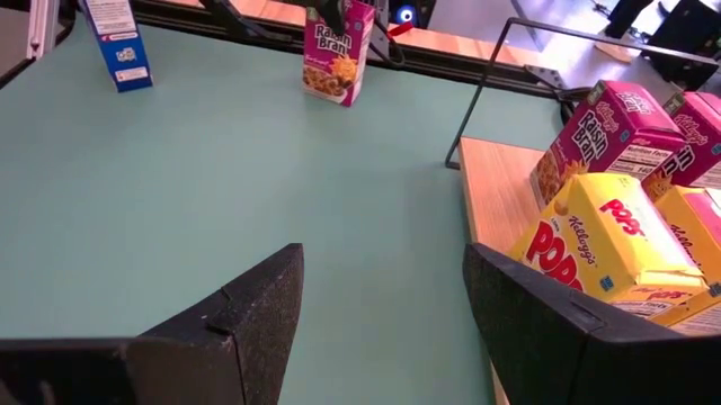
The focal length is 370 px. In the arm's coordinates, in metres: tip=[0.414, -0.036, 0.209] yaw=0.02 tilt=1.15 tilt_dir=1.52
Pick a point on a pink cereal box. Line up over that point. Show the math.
Pink cereal box: pixel (334, 54)
Spot straight below the gripper: below the picture
Gap right in the picture: about -0.026 m
Gap up in the picture: about 0.379 m
Picture right, in the arm's axes = (cos(yaw), sin(yaw)) = (cos(0.02), sin(0.02)) = (1.000, 0.020)
Picture up, in the arm's axes = (-sin(yaw), cos(yaw)) = (-0.020, 1.000)
Move = gap right * picture right + gap up * picture up = -0.026 * (1.000, 0.020) + 0.379 * (-0.020, 1.000) = (-0.034, 0.378) m
New position = tip + move = (0.414, -0.036) + (-0.034, 0.378) = (0.380, 0.342) m
Distance to move = sqrt((-0.034)^2 + 0.378^2) = 0.380 m
Lined up before the move (within 0.02 m)? 0.380 >= 0.02, so no
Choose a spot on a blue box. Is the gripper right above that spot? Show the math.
Blue box: pixel (106, 27)
Spot straight below the gripper: below the picture
Gap right in the picture: about -0.270 m
Gap up in the picture: about 0.339 m
Picture right, in the arm's axes = (cos(yaw), sin(yaw)) = (cos(0.02), sin(0.02)) = (1.000, 0.020)
Picture up, in the arm's axes = (-sin(yaw), cos(yaw)) = (-0.020, 1.000)
Move = gap right * picture right + gap up * picture up = -0.270 * (1.000, 0.020) + 0.339 * (-0.020, 1.000) = (-0.277, 0.334) m
New position = tip + move = (0.414, -0.036) + (-0.277, 0.334) = (0.137, 0.298) m
Distance to move = sqrt((-0.277)^2 + 0.334^2) = 0.434 m
Lined up (within 0.02 m)? 0.434 >= 0.02, so no
